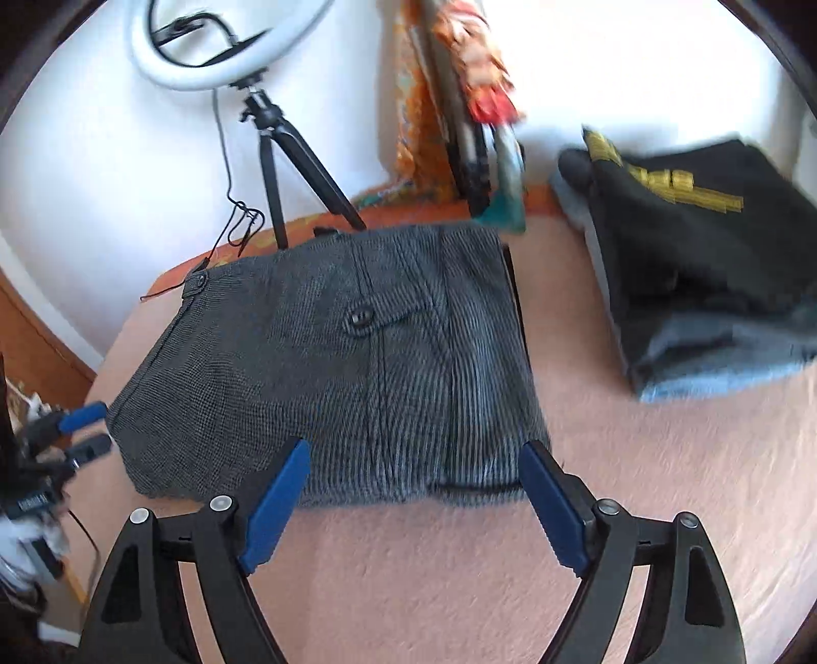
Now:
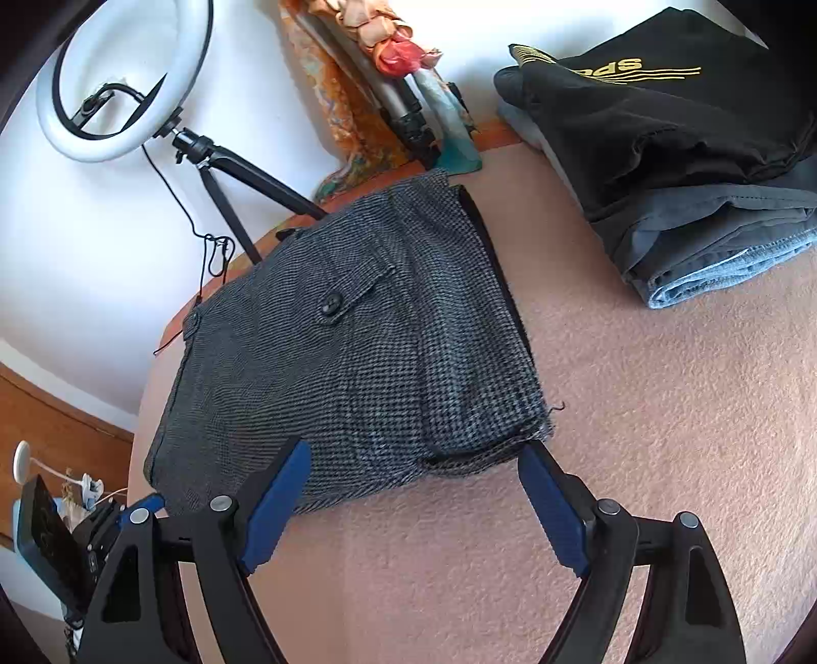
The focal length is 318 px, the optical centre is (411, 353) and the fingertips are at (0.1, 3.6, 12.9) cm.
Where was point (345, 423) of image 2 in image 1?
[371, 437]
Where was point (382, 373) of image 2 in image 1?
[415, 400]
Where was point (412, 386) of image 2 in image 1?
[443, 420]
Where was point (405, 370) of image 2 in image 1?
[437, 403]
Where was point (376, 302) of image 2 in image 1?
[409, 330]
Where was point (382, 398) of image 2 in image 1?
[413, 423]
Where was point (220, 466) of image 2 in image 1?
[200, 439]
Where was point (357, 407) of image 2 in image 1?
[386, 424]
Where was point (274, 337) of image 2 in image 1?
[290, 329]
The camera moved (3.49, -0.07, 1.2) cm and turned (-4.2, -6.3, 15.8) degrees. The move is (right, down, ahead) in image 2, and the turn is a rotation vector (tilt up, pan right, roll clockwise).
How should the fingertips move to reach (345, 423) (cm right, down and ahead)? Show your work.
Same point in image 1: (371, 437)
Lens distortion: small
Corrected for the turn = (371, 437) rotated by (4.2, 6.3, -15.8) degrees = (427, 415)
Shift in x = 427 − 345 = 82 px
Pixels from centre = 427 − 411 = 16 px
Depth = (focal length × move right − pixels from centre × move ahead) ÷ shift = (318 × 3.49 − 16 × 1.2) ÷ 82 = (1109.82 − 19.2) ÷ 82 = 1090.62 ÷ 82 = 13.3 cm
Right of the camera = (x − centre x) × depth ÷ focal length = (345 − 411) × 13.3 ÷ 318 = -2.8 cm
Down from the camera = (y − centre y) × depth ÷ focal length = (423 − 353) × 13.3 ÷ 318 = 2.9 cm
Offset = (right, down, depth) − fingertips = (-2.8, 2.9, 13.3) − (0.1, 3.6, 12.9) = (-2.9, -0.7, 0.4) cm
Would the fingertips close on that exact spot? maybe
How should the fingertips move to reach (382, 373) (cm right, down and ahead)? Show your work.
Same point in image 1: (415, 400)
Lens distortion: small
Corrected for the turn = (415, 400) rotated by (4.2, 6.3, -15.8) degrees = (459, 369)
Shift in x = 459 − 382 = 77 px
Pixels from centre = 459 − 411 = 48 px
Depth = (focal length × move right − pixels from centre × move ahead) ÷ shift = (318 × 3.49 − 48 × 1.2) ÷ 77 = (1109.82 − 57.6) ÷ 77 = 1052.22 ÷ 77 = 13.7 cm
Right of the camera = (x − centre x) × depth ÷ focal length = (382 − 411) × 13.7 ÷ 318 = -1.2 cm
Down from the camera = (y − centre y) × depth ÷ focal length = (373 − 353) × 13.7 ÷ 318 = 0.9 cm
Offset = (right, down, depth) − fingertips = (-1.2, 0.9, 13.7) − (0.1, 3.6, 12.9) = (-1.3, -2.7, 0.8) cm
Would the fingertips close on that exact spot? no
